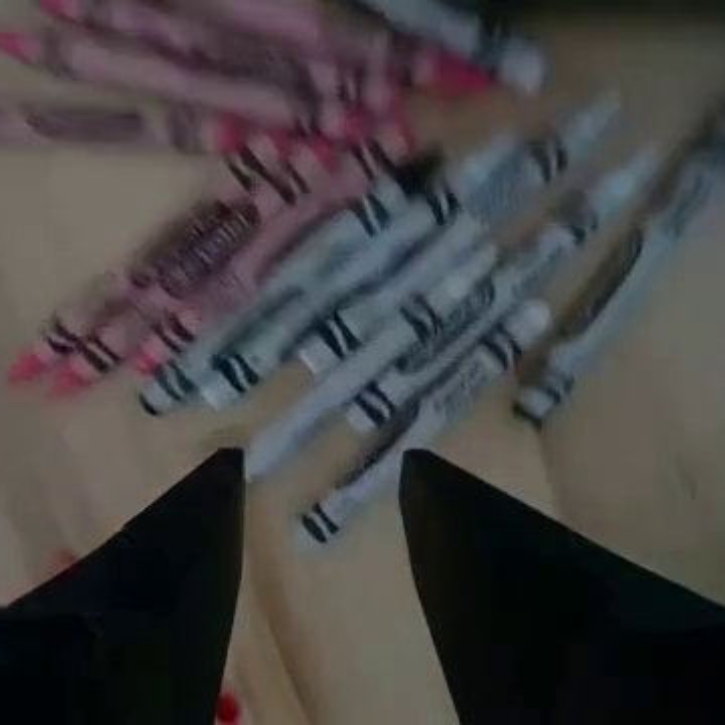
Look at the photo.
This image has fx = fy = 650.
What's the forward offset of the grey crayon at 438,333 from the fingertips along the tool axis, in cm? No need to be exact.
~5 cm
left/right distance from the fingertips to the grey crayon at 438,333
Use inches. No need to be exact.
right: 1 in
